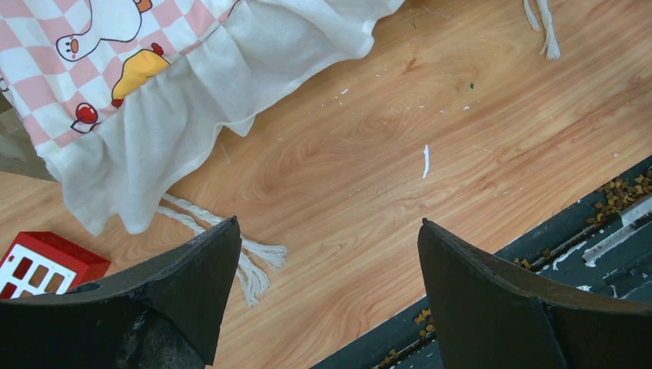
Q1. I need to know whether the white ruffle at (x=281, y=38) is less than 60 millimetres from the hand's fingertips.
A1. nope

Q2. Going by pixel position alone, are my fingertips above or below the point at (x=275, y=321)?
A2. above

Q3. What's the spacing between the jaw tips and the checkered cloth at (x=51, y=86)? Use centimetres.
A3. about 18.3 centimetres

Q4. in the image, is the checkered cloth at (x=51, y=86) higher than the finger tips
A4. yep

